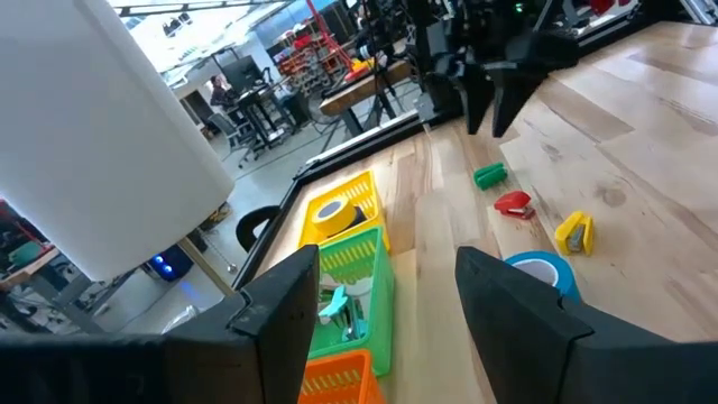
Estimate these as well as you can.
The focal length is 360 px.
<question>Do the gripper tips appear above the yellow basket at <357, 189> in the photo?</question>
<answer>No.</answer>
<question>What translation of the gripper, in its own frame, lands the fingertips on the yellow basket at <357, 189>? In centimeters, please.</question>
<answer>The hand-frame displacement from the fingertips to the yellow basket at <357, 189> is 1.9 centimeters to the left, 10.9 centimeters down and 43.1 centimeters forward.</answer>
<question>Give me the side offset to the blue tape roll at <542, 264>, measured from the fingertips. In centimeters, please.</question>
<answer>Roughly 13.0 centimeters to the right for the blue tape roll at <542, 264>.</answer>
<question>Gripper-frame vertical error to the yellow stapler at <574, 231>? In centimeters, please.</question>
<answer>The up/down offset of the yellow stapler at <574, 231> from the tool axis, in the tool frame, is 7.0 centimeters down.</answer>
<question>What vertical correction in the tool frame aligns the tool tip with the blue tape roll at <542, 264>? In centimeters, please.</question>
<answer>In the gripper's own frame, the vertical correction needed to align with the blue tape roll at <542, 264> is 8.4 centimeters down.</answer>
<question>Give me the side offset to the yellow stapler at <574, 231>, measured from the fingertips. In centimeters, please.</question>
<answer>Roughly 16.9 centimeters to the right for the yellow stapler at <574, 231>.</answer>
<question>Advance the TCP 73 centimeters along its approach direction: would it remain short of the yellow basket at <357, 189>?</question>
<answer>no</answer>
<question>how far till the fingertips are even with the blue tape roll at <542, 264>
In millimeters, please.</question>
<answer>Close to 153 millimeters.</answer>
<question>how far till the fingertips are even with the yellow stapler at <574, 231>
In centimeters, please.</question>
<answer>Estimated 18.3 centimeters.</answer>
